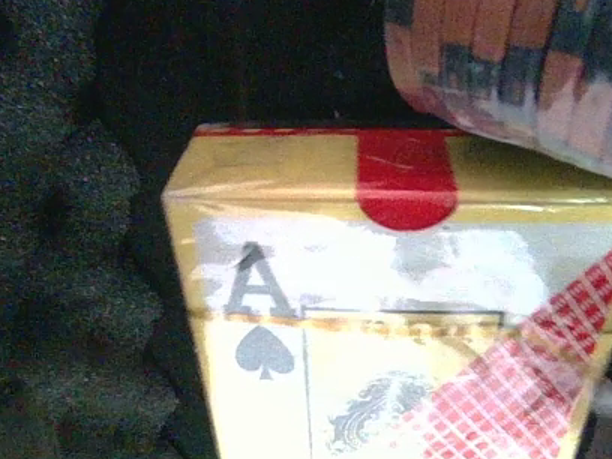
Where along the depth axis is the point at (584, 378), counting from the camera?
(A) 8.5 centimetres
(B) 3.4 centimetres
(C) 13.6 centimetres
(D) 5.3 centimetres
A
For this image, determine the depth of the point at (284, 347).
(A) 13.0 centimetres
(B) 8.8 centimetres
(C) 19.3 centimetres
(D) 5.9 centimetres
B
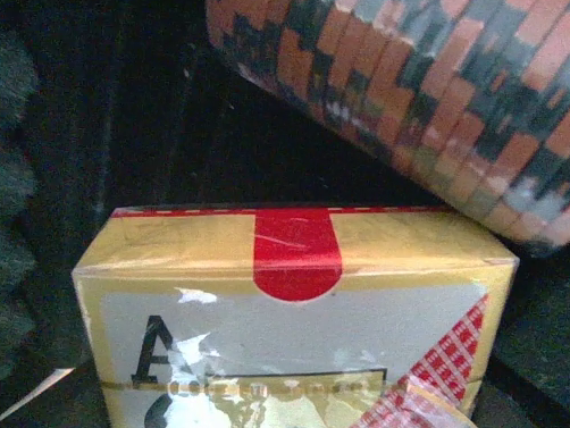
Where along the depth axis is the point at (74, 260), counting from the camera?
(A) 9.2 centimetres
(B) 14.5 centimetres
B
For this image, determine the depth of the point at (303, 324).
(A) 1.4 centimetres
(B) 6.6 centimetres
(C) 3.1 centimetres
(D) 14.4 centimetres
B
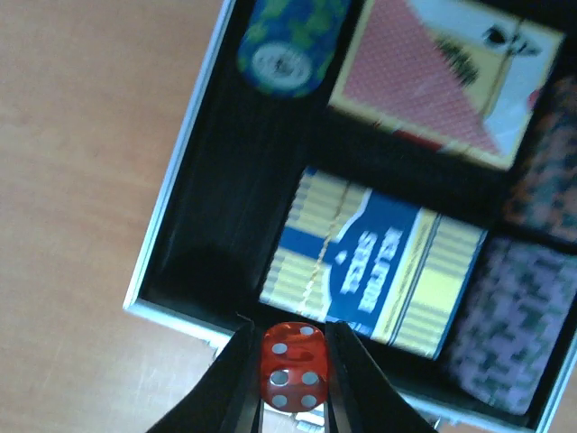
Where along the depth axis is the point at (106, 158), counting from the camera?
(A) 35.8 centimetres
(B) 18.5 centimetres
B
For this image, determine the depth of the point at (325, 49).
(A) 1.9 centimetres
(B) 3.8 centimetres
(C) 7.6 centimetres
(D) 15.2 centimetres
D
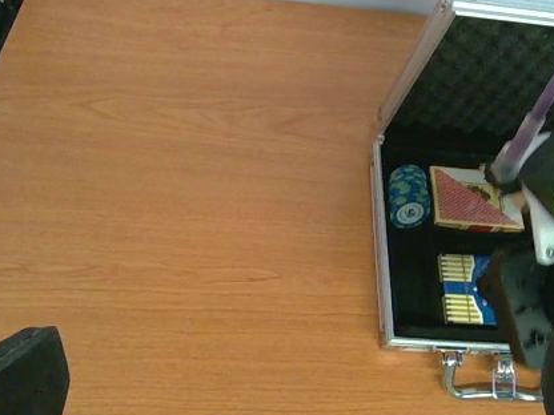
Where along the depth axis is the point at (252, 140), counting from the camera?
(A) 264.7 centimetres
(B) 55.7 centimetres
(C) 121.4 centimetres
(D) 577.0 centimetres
B
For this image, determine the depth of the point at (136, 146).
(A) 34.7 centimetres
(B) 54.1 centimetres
B
